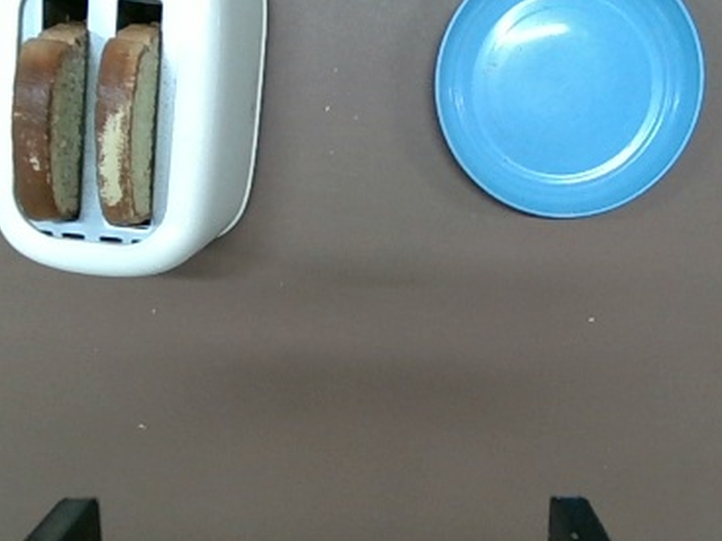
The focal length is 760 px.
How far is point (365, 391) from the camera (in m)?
0.62
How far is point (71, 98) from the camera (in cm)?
40.9
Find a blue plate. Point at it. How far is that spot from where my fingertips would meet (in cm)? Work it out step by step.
Where the fingertips would meet: pixel (327, 513), depth ≈ 16.4 cm
Blue plate: pixel (571, 59), depth ≈ 56.8 cm
Forward = object depth − fingertip depth = 56.8 − 16.4 = 40.4 cm
Right of the fingertips ≈ 15.7 cm
Down from the fingertips ≈ -18.7 cm
Distance = √(forward² + right² + down²) = √(40.4² + 15.7² + (-18.7)²) = 47.2 cm
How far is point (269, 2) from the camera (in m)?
0.57
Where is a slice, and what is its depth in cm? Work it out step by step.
Location: (48, 100)
Edges: (44, 217), (51, 27)
Size in the image = √((51 − 44)² + (217 − 27)²) = 190 px
Physical size ≈ 10.0 cm
Depth = focal length × physical size / size in the image = 760 × 10.0 / 190 = 40.0 cm
